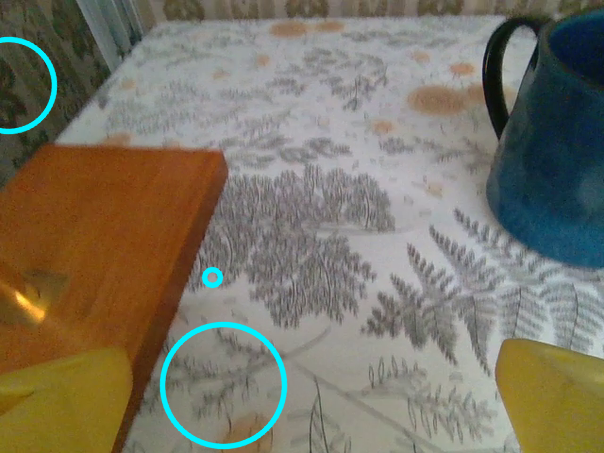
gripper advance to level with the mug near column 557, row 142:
72 mm
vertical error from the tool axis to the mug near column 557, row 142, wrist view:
40 mm up
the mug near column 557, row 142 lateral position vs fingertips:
95 mm right
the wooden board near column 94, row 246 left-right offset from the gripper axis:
105 mm left
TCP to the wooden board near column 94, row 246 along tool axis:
87 mm
